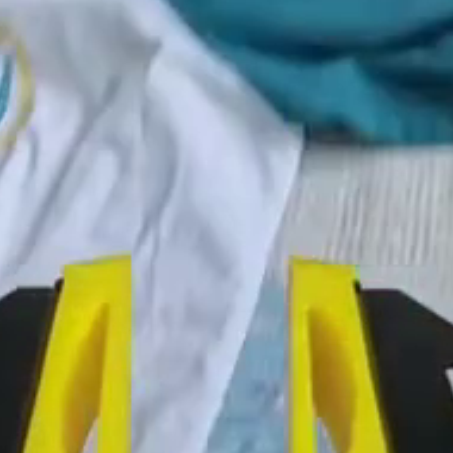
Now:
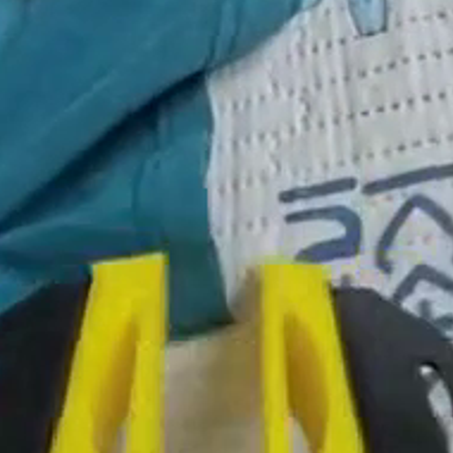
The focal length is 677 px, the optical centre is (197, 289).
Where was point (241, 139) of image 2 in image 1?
out of view
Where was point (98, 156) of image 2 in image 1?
[451, 35]
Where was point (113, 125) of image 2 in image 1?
out of view
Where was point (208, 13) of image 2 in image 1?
out of view
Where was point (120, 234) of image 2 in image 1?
out of view
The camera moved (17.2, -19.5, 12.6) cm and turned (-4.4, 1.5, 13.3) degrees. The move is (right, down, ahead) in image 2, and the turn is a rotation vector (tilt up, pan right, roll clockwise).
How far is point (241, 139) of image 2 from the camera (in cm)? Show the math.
Same point in image 1: out of view, so can't triangulate
Depth ~ 31.2 cm
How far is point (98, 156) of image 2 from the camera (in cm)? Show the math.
Same point in image 1: (451, 35)
Lens distortion: too large to triangulate
Depth ~ 32.4 cm
